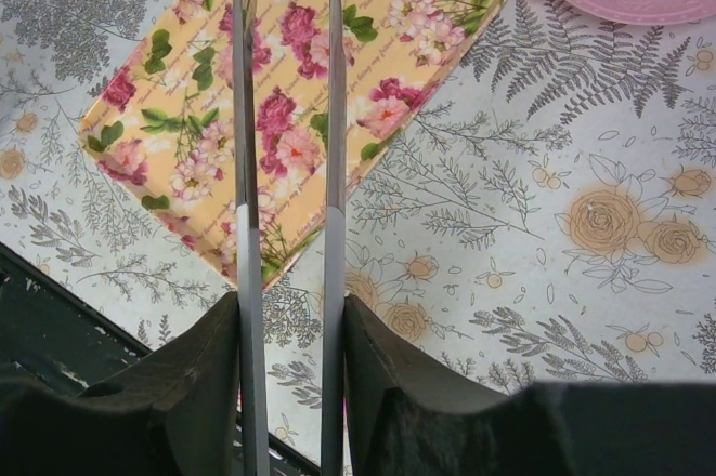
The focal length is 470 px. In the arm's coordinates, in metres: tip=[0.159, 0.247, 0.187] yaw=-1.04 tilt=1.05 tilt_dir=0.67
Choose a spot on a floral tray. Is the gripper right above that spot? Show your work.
Floral tray: pixel (157, 123)
Where the gripper would land: (358, 314)
Error right in the picture ≈ -0.155 m
Error up in the picture ≈ 0.151 m
Picture right, in the arm's axes = (cos(yaw), sin(yaw)) = (cos(-1.04), sin(-1.04)) = (0.506, -0.862)
Picture up, in the arm's axes = (-sin(yaw), cos(yaw)) = (0.862, 0.506)
Move = error right × picture right + error up × picture up = -0.155 × (0.506, -0.862) + 0.151 × (0.862, 0.506) = (0.052, 0.210) m
Goal = tip + move = (0.159, 0.247) + (0.052, 0.210) = (0.211, 0.457) m
Distance to move = √(0.052² + 0.210²) = 0.216 m
Lined up (within 0.02 m)? 0.216 ≥ 0.02, so no
